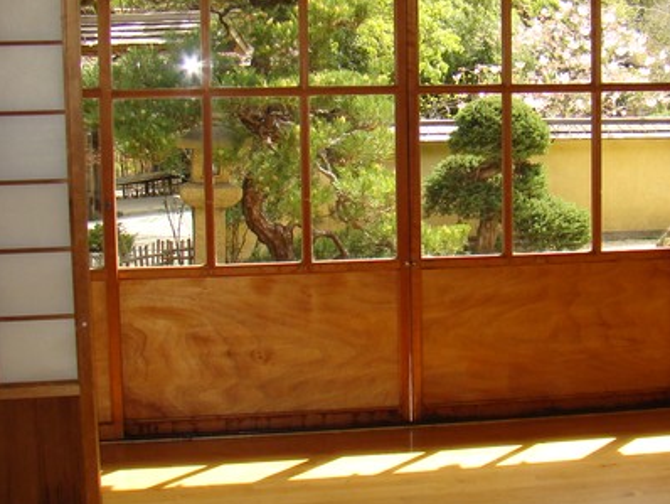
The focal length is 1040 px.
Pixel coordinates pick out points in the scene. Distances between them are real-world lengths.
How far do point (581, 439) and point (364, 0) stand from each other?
6.59 ft

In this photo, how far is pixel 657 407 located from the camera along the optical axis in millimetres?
4538

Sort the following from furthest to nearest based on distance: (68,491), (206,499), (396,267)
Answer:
1. (396,267)
2. (206,499)
3. (68,491)

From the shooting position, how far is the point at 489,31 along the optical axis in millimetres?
4362

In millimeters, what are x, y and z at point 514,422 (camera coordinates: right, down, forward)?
(765, 724, 4413)

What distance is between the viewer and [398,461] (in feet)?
13.2

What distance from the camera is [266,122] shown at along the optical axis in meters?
4.39

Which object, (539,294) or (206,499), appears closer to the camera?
(206,499)

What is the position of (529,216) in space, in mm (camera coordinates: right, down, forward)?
(845, -153, 4454)

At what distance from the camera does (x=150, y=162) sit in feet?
14.5

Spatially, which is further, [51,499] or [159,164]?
[159,164]

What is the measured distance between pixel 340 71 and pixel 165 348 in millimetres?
1350

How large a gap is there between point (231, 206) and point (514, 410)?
1.49 metres

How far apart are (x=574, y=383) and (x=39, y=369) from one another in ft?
7.87

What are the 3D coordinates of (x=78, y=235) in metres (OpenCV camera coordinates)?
(-0.69, -0.05, 2.93)

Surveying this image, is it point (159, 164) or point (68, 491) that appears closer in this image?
point (68, 491)

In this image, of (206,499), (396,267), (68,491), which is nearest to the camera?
(68,491)

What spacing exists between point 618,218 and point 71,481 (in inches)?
102

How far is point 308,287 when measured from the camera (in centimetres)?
439

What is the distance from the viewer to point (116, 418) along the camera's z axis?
175 inches

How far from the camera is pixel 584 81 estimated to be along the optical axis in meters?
4.41

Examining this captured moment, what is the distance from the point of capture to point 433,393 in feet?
14.6

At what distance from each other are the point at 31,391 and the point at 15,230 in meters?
0.44
